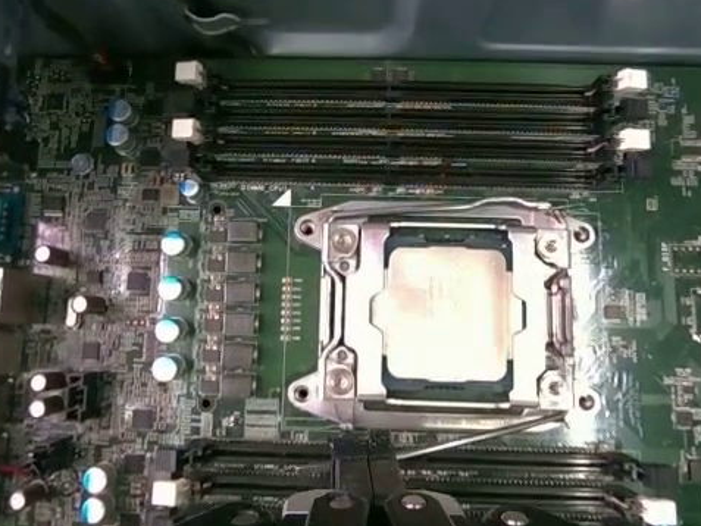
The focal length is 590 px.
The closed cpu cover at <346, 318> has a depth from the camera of 7.6 inches.
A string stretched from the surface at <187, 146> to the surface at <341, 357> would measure 3.4 inches.
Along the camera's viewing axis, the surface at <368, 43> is 8.0 inches out.
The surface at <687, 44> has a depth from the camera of 7.9 inches.
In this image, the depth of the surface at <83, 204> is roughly 7.9 inches.
